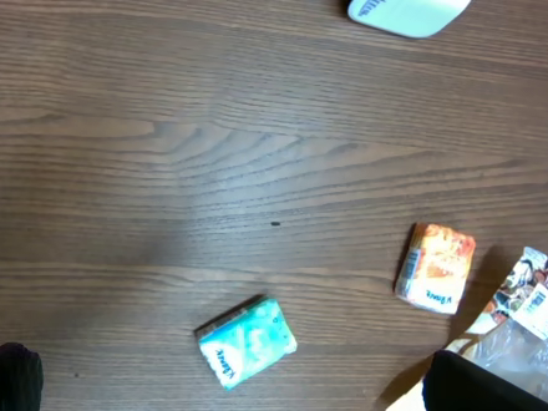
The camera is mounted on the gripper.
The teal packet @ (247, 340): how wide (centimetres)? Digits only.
7.2

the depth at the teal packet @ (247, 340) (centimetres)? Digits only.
34.1

